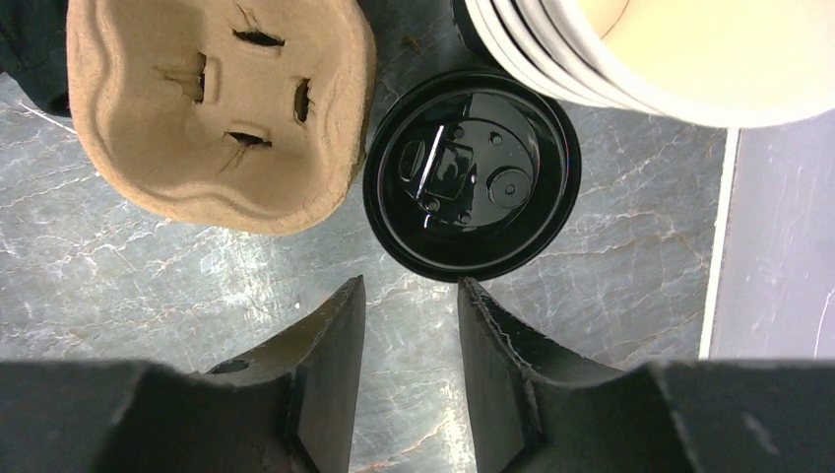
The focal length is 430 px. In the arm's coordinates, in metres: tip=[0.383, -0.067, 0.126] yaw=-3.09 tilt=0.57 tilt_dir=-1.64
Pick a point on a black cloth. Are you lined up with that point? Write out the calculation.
Black cloth: pixel (38, 78)
Where the gripper would land: (405, 250)
Offset right in the image ≈ -0.166 m
Offset up in the image ≈ 0.072 m
Image right, in the arm's axes = (cos(yaw), sin(yaw)) = (cos(-3.09), sin(-3.09)) = (-0.999, -0.052)
Image up, in the arm's axes = (-sin(yaw), cos(yaw)) = (0.052, -0.999)
Move = offset right · image right + offset up · image up = -0.166 · (-0.999, -0.052) + 0.072 · (0.052, -0.999) = (0.170, -0.063) m
Goal = tip + move = (0.383, -0.067) + (0.170, -0.063) = (0.553, -0.130) m
Distance to move = √(0.170² + (-0.063)²) = 0.181 m
Lined up (within 0.02 m)? 0.181 ≥ 0.02, so no
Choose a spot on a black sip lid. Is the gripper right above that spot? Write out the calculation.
Black sip lid: pixel (471, 186)
Where the gripper would land: (405, 250)
Offset right in the image ≈ 0.029 m
Offset up in the image ≈ 0.026 m
Image right, in the arm's axes = (cos(yaw), sin(yaw)) = (cos(-3.09), sin(-3.09)) = (-0.999, -0.052)
Image up, in the arm's axes = (-sin(yaw), cos(yaw)) = (0.052, -0.999)
Move = offset right · image right + offset up · image up = 0.029 · (-0.999, -0.052) + 0.026 · (0.052, -0.999) = (-0.028, -0.027) m
Goal = tip + move = (0.383, -0.067) + (-0.028, -0.027) = (0.355, -0.094) m
Distance to move = √((-0.028)² + (-0.027)²) = 0.039 m
Lined up (within 0.02 m)? 0.039 ≥ 0.02, so no
